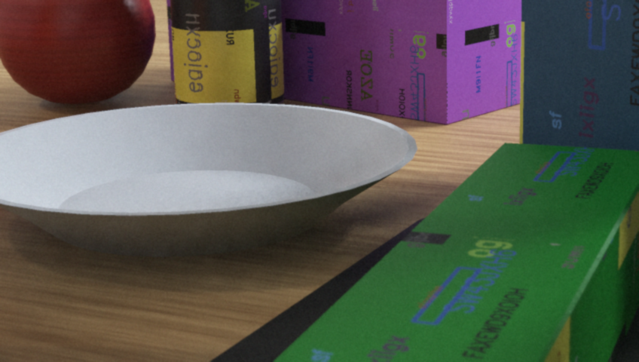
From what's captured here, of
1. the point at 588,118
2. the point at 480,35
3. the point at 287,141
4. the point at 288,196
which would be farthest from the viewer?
the point at 480,35

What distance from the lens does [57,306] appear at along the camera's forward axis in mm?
368

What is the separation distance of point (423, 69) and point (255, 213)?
0.727 ft

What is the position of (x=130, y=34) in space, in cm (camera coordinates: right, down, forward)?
(-9.2, -7.2, 62.7)

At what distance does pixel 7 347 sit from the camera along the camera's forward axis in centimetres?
33.9

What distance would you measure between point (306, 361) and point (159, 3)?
85.5cm

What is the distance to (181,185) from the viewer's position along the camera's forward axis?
1.569 feet

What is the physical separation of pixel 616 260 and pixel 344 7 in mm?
326

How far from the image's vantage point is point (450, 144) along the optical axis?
1.798 ft

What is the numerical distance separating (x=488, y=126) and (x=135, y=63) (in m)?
0.180

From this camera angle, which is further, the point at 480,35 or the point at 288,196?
the point at 480,35

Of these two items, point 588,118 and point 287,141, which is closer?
point 588,118

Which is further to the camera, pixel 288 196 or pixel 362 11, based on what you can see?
pixel 362 11

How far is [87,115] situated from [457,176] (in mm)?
149

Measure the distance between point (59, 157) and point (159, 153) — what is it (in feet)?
0.132

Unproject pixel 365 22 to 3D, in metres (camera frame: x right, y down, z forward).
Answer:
(0.022, -0.075, 0.603)

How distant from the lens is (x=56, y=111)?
0.639 meters

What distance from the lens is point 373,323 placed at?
0.813 ft

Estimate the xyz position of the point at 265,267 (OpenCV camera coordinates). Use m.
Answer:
(-0.017, 0.027, 0.397)

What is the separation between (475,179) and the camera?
1.143ft

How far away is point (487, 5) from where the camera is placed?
592 mm

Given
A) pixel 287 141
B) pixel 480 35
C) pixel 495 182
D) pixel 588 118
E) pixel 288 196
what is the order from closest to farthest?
pixel 495 182 → pixel 588 118 → pixel 288 196 → pixel 287 141 → pixel 480 35

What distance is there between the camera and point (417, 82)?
1.935ft
